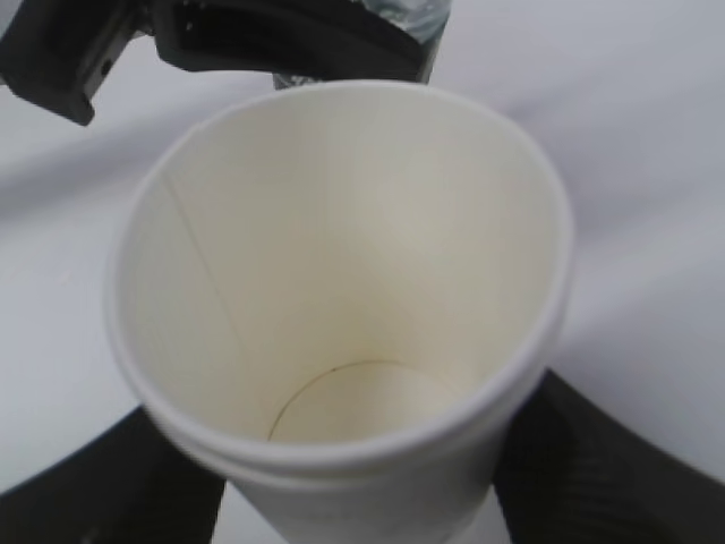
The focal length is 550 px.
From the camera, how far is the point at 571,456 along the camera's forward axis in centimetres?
8.1

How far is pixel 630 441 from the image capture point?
78mm

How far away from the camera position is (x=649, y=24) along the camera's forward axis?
15.49 inches

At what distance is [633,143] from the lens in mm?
294

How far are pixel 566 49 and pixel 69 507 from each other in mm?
408

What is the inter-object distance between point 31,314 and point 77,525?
0.882 feet

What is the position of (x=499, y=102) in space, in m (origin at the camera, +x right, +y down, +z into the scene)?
(0.086, -0.095, 0.357)

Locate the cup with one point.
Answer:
(340,295)

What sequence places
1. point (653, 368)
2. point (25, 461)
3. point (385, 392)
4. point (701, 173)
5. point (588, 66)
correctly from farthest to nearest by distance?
point (588, 66)
point (701, 173)
point (25, 461)
point (653, 368)
point (385, 392)

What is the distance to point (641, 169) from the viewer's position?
276 mm

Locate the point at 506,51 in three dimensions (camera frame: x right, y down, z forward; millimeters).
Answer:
(104, -147, 411)

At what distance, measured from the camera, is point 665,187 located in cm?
26.2

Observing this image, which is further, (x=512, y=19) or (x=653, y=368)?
(x=512, y=19)

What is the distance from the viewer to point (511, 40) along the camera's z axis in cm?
42.5

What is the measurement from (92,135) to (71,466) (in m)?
0.439

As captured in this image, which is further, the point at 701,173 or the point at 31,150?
the point at 31,150

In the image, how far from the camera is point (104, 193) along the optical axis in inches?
14.84
